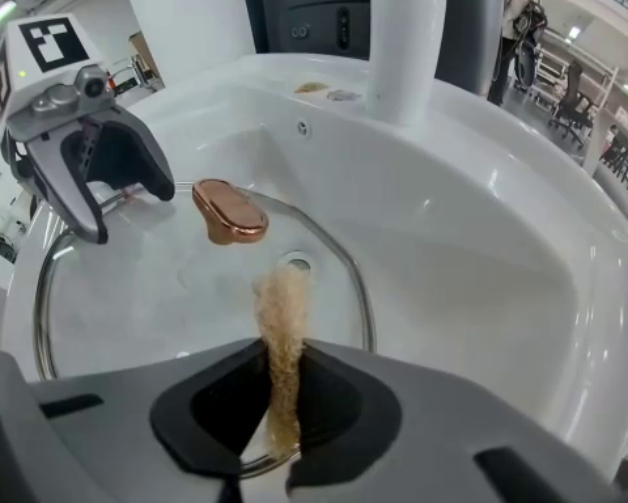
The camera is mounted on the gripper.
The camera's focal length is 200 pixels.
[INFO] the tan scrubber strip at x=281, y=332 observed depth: 9.0 cm
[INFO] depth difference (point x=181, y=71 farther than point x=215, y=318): 4.7 cm
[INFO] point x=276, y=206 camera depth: 31.4 cm
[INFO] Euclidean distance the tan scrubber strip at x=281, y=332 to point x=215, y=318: 19.3 cm
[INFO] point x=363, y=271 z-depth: 25.0 cm
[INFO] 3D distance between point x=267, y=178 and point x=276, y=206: 5.2 cm
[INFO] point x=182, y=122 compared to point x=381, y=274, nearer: Point x=381, y=274
